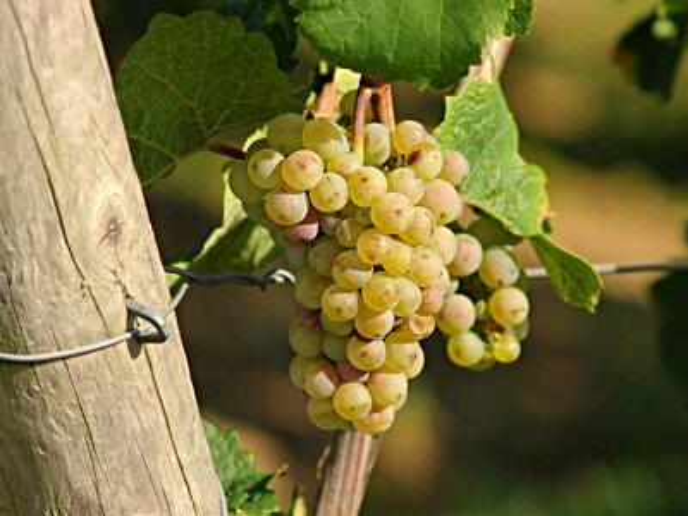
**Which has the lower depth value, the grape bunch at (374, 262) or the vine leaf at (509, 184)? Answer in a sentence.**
The grape bunch is in front.

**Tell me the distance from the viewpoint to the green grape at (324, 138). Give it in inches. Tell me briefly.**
Roughly 30.9 inches.

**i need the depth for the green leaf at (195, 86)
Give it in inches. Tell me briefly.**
Somewhere near 32.2 inches.

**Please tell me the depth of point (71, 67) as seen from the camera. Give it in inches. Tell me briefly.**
Around 27.1 inches.

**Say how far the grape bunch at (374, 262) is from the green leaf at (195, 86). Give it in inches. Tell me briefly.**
Approximately 3.7 inches.

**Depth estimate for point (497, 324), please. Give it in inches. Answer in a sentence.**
The camera is 36.3 inches from point (497, 324).

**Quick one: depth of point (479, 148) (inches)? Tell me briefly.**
Close to 35.1 inches.

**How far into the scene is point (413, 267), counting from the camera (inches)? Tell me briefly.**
31.0 inches from the camera.

